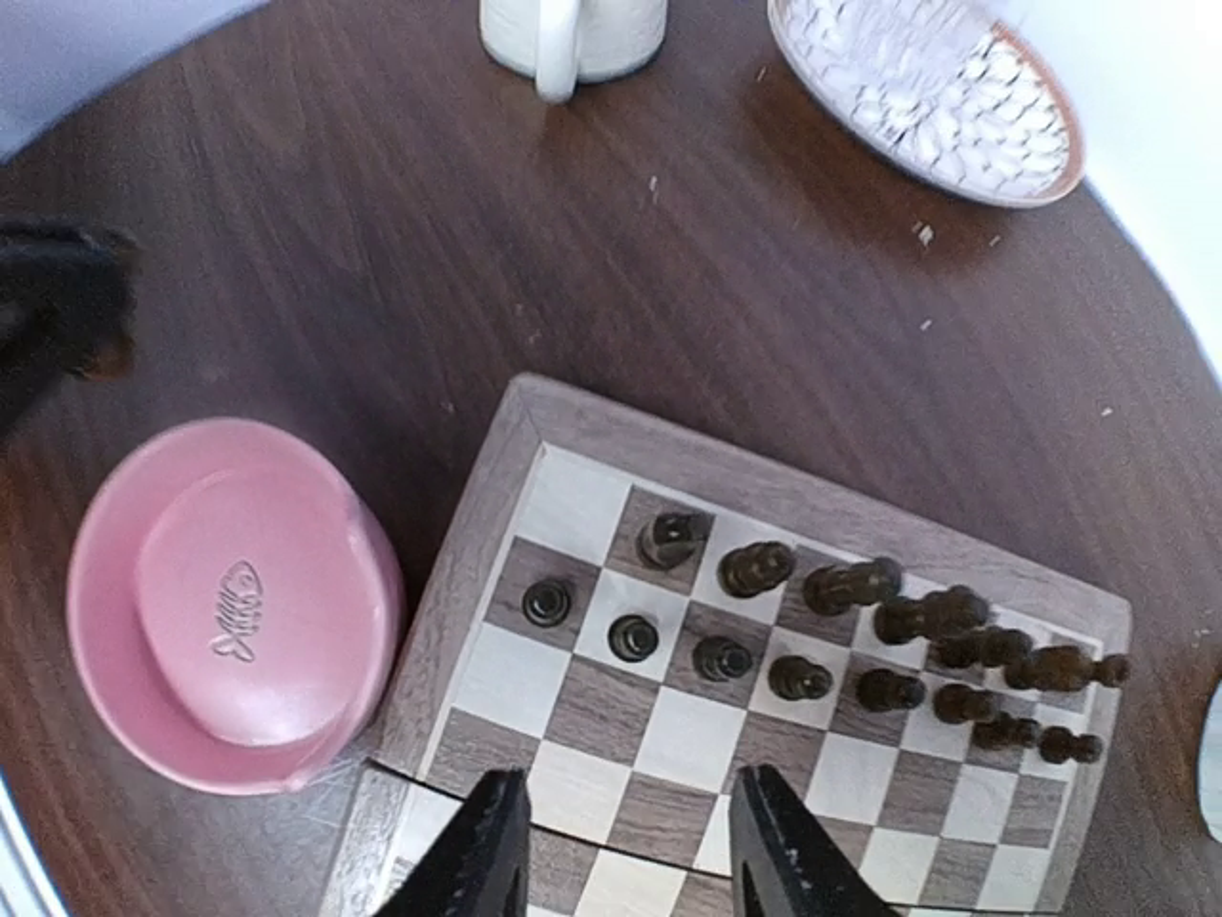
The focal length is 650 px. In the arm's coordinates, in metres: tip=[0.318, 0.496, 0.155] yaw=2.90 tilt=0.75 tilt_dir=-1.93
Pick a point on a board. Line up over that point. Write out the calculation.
Board: at (631, 749)
Where the gripper would land: (593, 734)
Gap right in the picture: about 0.012 m
Gap up in the picture: about -0.005 m
Picture right, in the arm's axes = (cos(yaw), sin(yaw)) = (cos(2.90), sin(2.90)) = (-0.971, 0.239)
Picture up, in the arm's axes = (-sin(yaw), cos(yaw)) = (-0.239, -0.971)
Move = gap right * picture right + gap up * picture up = 0.012 * (-0.971, 0.239) + (-0.005) * (-0.239, -0.971) = (-0.010, 0.008) m
Goal = tip + move = (0.318, 0.496) + (-0.010, 0.008) = (0.308, 0.504) m
Length of the move = sqrt((-0.010)^2 + 0.008^2) = 0.013 m
Lined up already (within 0.02 m)? 0.013 < 0.02, so yes
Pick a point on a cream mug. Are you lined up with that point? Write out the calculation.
Cream mug: at (562, 42)
Where the gripper would land: (593, 734)
Gap right in the picture: about -0.017 m
Gap up in the picture: about 0.262 m
Picture right, in the arm's axes = (cos(yaw), sin(yaw)) = (cos(2.90), sin(2.90)) = (-0.971, 0.239)
Picture up, in the arm's axes = (-sin(yaw), cos(yaw)) = (-0.239, -0.971)
Move = gap right * picture right + gap up * picture up = -0.017 * (-0.971, 0.239) + 0.262 * (-0.239, -0.971) = (-0.046, -0.258) m
Goal = tip + move = (0.318, 0.496) + (-0.046, -0.258) = (0.272, 0.238) m
Length of the move = sqrt((-0.046)^2 + (-0.258)^2) = 0.262 m
Lined up (within 0.02 m)? 0.262 >= 0.02, so no
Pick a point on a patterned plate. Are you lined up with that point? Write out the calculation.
Patterned plate: at (999, 138)
Where the gripper would land: (593, 734)
Gap right in the picture: about 0.241 m
Gap up in the picture: about 0.299 m
Picture right, in the arm's axes = (cos(yaw), sin(yaw)) = (cos(2.90), sin(2.90)) = (-0.971, 0.239)
Picture up, in the arm's axes = (-sin(yaw), cos(yaw)) = (-0.239, -0.971)
Move = gap right * picture right + gap up * picture up = 0.241 * (-0.971, 0.239) + 0.299 * (-0.239, -0.971) = (-0.305, -0.233) m
Goal = tip + move = (0.318, 0.496) + (-0.305, -0.233) = (0.013, 0.263) m
Length of the move = sqrt((-0.305)^2 + (-0.233)^2) = 0.384 m
Lined up (within 0.02 m)? 0.384 >= 0.02, so no
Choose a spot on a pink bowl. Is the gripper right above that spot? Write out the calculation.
Pink bowl: at (235, 591)
Where the gripper would land: (593, 734)
Gap right in the picture: about -0.132 m
Gap up in the picture: about 0.043 m
Picture right, in the arm's axes = (cos(yaw), sin(yaw)) = (cos(2.90), sin(2.90)) = (-0.971, 0.239)
Picture up, in the arm's axes = (-sin(yaw), cos(yaw)) = (-0.239, -0.971)
Move = gap right * picture right + gap up * picture up = -0.132 * (-0.971, 0.239) + 0.043 * (-0.239, -0.971) = (0.118, -0.073) m
Goal = tip + move = (0.318, 0.496) + (0.118, -0.073) = (0.436, 0.423) m
Length of the move = sqrt(0.118^2 + (-0.073)^2) = 0.139 m
Lined up (within 0.02 m)? 0.139 >= 0.02, so no
